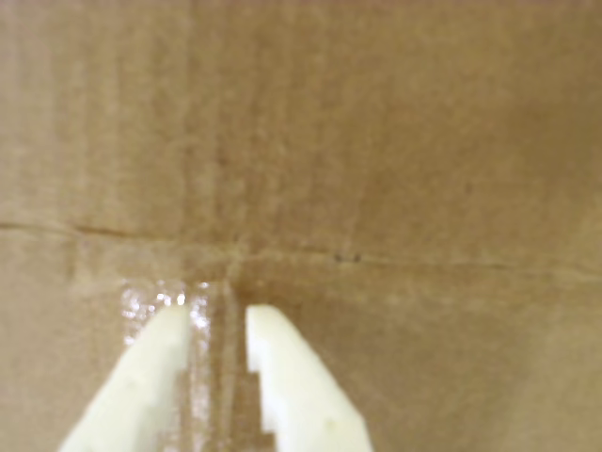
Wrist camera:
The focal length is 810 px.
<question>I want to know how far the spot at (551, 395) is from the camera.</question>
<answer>0.114 m</answer>
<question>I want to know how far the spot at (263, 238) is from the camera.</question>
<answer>0.101 m</answer>
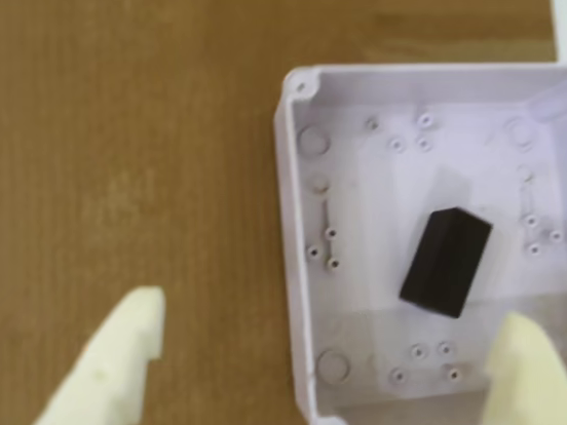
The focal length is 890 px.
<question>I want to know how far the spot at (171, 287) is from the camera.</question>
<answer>0.282 m</answer>
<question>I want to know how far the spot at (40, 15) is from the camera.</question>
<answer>0.305 m</answer>
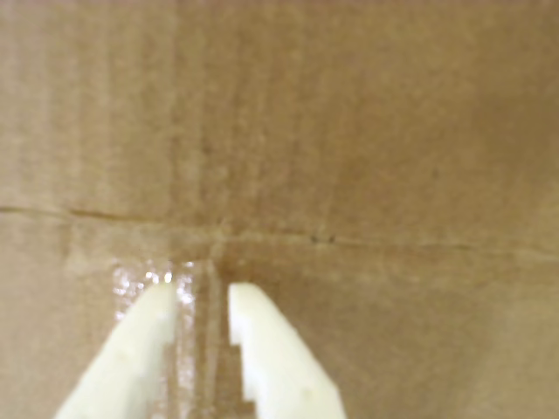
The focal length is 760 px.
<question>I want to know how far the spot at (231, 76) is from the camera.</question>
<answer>0.094 m</answer>
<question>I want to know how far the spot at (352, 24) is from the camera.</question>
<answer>0.093 m</answer>
